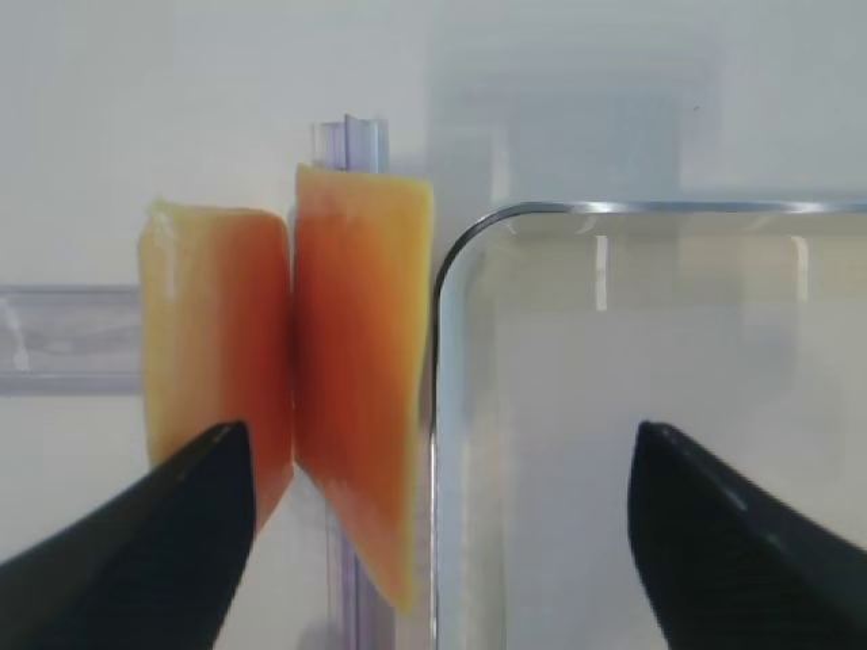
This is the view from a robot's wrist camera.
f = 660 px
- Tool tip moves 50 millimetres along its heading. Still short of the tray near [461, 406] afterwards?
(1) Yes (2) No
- (1) Yes
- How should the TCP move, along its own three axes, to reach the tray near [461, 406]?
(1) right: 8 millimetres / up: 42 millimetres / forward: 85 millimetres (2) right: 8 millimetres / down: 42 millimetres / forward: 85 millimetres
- (2) right: 8 millimetres / down: 42 millimetres / forward: 85 millimetres
